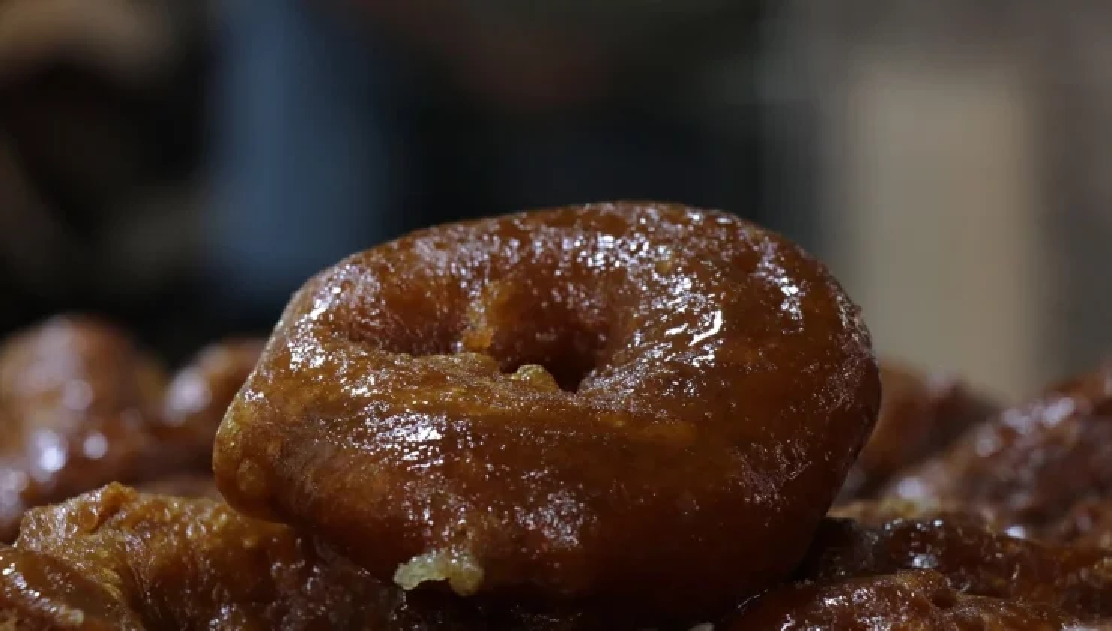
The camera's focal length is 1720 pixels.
the glazed doughnut located at 561,406 real-world length:
7.7 centimeters
camera range to the glazed doughnut located at 561,406:
19.8 centimeters
